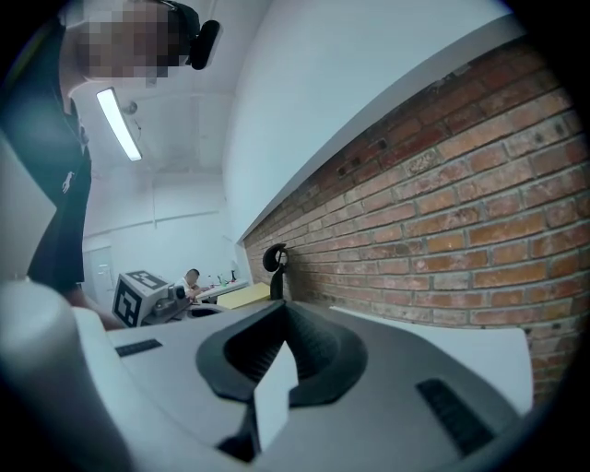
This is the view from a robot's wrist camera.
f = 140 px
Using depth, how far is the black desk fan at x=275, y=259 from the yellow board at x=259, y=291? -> 0.724 metres or so.
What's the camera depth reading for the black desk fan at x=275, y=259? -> Somewhere near 0.852 metres.
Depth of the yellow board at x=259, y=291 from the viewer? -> Estimated at 1.380 metres.
